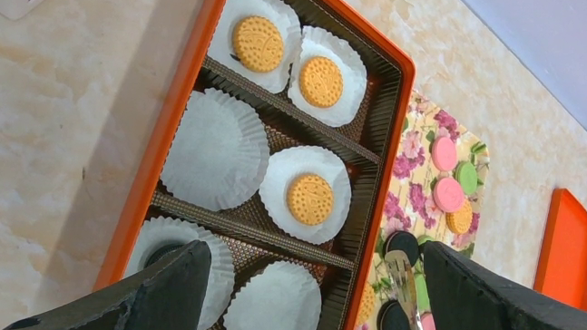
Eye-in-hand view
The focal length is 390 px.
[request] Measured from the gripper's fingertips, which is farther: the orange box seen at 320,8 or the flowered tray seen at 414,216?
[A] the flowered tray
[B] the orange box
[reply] A
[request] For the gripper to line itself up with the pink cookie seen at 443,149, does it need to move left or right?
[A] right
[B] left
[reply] A
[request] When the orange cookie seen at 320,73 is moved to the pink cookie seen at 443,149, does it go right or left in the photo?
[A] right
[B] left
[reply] A
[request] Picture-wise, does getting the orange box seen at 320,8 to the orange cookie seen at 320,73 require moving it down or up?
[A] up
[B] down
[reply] B
